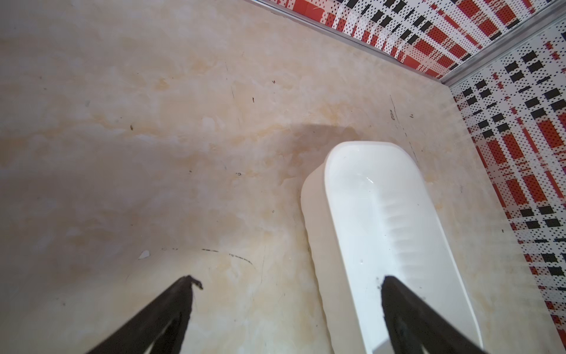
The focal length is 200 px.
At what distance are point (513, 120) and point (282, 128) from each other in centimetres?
70.7

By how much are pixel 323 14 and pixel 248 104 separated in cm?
28.6

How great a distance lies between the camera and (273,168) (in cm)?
23.6

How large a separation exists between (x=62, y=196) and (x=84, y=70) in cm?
11.2

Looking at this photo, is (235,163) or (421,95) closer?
(235,163)

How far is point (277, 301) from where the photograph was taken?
0.618 ft

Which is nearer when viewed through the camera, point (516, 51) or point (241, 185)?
point (241, 185)

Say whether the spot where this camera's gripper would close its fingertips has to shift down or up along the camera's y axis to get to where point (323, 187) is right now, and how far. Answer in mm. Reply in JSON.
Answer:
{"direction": "up", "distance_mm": 40}

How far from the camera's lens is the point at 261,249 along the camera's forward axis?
19.8 cm

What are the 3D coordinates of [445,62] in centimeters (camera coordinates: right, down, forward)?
(47.9, -31.1, 58.6)

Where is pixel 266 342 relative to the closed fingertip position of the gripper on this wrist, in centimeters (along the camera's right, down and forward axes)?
(-1.5, 8.7, 7.8)

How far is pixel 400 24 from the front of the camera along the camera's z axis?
17.97 inches

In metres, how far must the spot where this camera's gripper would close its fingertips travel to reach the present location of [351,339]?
0.106

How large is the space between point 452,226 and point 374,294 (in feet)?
0.852

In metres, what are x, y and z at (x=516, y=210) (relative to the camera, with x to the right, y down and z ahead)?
(0.638, 0.092, 0.541)

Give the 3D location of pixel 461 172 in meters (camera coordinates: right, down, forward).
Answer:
(0.425, -0.006, 0.473)

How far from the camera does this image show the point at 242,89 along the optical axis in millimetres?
255

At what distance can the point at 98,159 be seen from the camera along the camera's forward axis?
0.164 m

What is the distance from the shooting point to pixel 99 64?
188 millimetres

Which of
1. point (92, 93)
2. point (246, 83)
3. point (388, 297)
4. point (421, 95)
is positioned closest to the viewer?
point (388, 297)

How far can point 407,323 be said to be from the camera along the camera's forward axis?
0.075m

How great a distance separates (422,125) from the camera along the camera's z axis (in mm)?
459

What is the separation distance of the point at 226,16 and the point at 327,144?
22.8 centimetres

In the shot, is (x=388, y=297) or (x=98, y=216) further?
(x=98, y=216)

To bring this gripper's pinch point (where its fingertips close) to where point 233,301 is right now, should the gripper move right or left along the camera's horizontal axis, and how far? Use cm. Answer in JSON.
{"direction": "left", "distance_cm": 4.4}

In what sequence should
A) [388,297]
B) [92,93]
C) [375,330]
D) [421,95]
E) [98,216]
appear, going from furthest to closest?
[421,95] → [375,330] → [92,93] → [98,216] → [388,297]

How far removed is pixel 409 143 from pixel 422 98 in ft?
0.631
